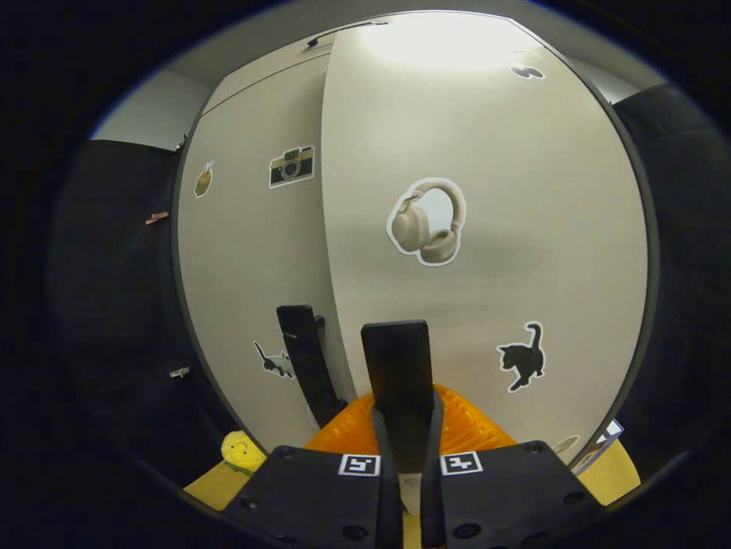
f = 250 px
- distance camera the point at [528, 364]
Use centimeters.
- Depth: 11.9 cm.
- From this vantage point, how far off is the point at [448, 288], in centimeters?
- 12.5 cm.
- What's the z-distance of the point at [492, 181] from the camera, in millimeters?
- It's roughly 110 mm from the lens.
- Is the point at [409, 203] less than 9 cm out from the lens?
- no
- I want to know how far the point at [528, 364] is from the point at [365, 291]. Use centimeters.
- Estimated: 11.7 cm.
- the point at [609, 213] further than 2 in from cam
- yes
